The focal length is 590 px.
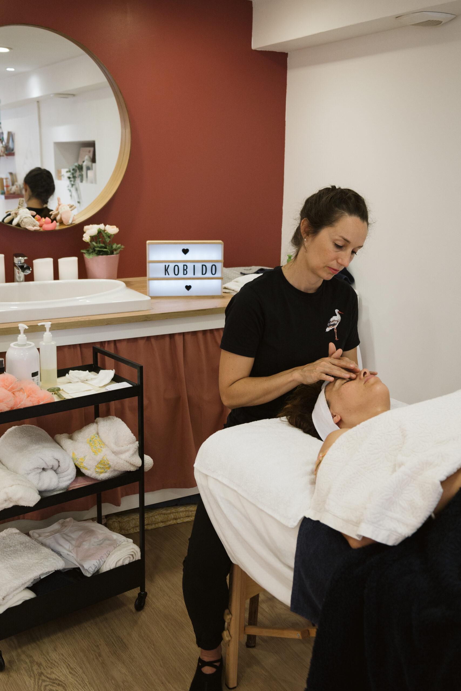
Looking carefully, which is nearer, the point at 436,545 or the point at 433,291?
the point at 436,545

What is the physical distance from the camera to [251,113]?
122 inches

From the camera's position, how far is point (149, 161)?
2836 mm

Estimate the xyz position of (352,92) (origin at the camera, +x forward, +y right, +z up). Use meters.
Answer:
(2.75, 0.57, 1.18)

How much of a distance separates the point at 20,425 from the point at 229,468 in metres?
0.92

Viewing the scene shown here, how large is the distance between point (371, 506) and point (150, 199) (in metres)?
2.27

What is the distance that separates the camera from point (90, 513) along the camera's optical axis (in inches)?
89.9

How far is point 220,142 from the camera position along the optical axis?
120 inches

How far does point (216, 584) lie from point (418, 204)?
1785 millimetres

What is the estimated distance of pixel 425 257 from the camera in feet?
8.20

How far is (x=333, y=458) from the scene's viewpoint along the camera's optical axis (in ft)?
3.43

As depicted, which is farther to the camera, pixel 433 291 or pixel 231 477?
pixel 433 291

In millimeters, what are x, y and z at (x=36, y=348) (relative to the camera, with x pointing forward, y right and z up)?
(1636, -538, -9)

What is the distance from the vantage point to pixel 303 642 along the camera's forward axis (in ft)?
5.81

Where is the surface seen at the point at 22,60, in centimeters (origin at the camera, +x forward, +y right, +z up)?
(240, -85, 116)

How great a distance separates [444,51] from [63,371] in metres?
1.89

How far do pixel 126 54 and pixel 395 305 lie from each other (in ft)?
5.46

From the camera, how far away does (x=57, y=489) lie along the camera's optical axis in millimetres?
1642

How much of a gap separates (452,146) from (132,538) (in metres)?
2.00

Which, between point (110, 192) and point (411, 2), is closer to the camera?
point (411, 2)

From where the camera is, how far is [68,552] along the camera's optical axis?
1847 millimetres

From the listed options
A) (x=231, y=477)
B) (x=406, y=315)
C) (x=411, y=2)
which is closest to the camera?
(x=231, y=477)

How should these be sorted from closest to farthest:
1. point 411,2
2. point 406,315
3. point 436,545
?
point 436,545 → point 411,2 → point 406,315
